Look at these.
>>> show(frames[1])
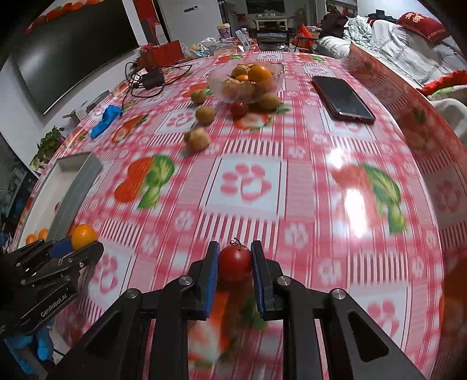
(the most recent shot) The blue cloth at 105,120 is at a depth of 0.334 m.
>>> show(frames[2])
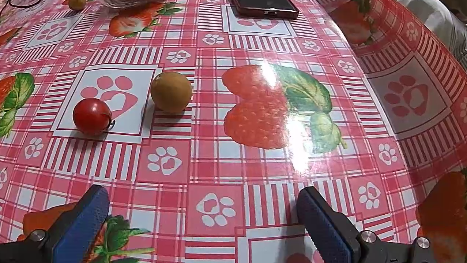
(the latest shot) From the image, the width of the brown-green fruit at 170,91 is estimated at 0.026 m.
